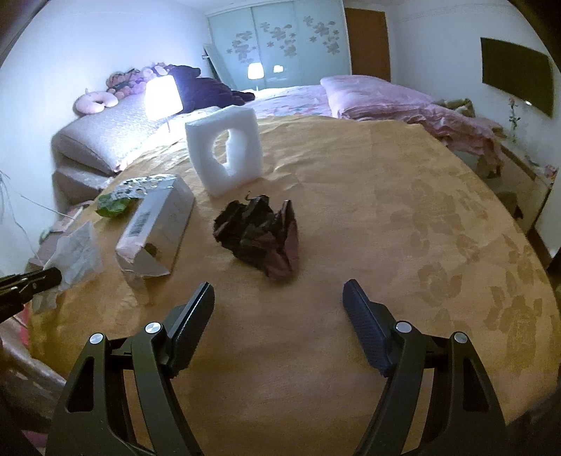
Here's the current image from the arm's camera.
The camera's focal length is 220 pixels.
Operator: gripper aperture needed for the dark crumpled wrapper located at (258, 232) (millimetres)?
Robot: 58 millimetres
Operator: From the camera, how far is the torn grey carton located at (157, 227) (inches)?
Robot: 5.7 inches
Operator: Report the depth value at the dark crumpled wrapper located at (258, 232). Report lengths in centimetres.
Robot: 12.2 centimetres
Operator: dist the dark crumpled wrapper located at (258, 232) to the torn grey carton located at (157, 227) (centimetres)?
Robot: 8.3 centimetres
